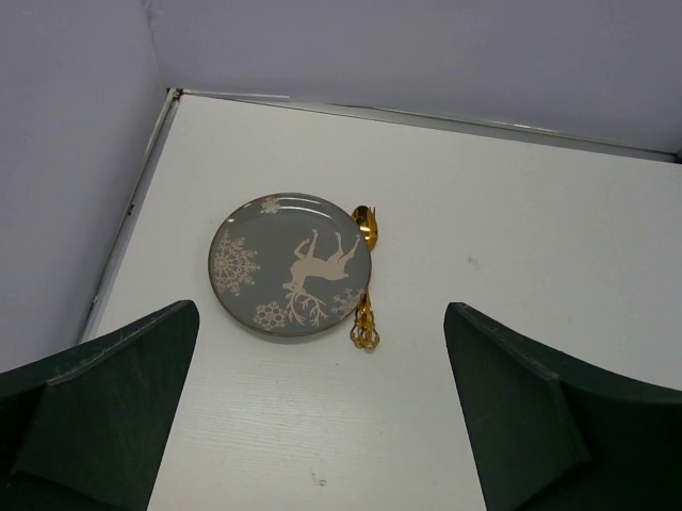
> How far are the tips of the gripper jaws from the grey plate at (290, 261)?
41.5 centimeters
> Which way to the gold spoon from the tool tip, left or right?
Right
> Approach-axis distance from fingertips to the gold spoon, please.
17.8 centimeters
